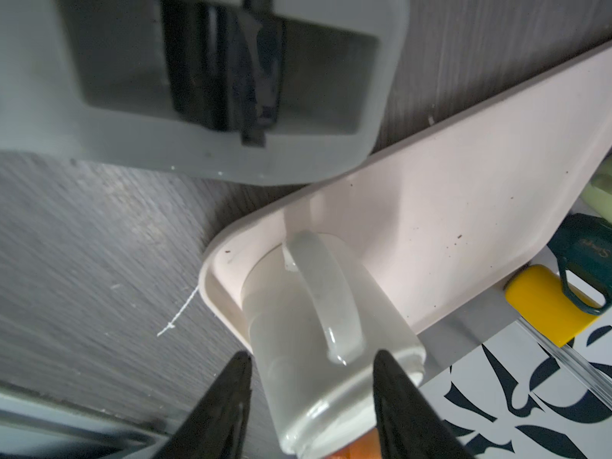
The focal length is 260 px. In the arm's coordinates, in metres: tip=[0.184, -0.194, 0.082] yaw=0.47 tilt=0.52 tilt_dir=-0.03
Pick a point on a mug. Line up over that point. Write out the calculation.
Mug: pixel (302, 350)
Going straight down, the gripper lands at: (253, 244)
Offset right in the picture ≈ 0.003 m
Offset up in the picture ≈ -0.013 m
Picture right, in the arm's axes = (cos(yaw), sin(yaw)) = (cos(0.47), sin(0.47)) = (0.892, 0.453)
Picture up, in the arm's axes = (-sin(yaw), cos(yaw)) = (-0.453, 0.892)
Move = offset right × picture right + offset up × picture up = 0.003 × (0.892, 0.453) + (-0.013) × (-0.453, 0.892) = (0.009, -0.010) m
Target = tip + move = (0.184, -0.194) + (0.009, -0.010) = (0.193, -0.204) m
Distance to move = √(0.009² + (-0.010)²) = 0.013 m
Lined up to begin with (within 0.02 m)? 0.013 < 0.02, so yes
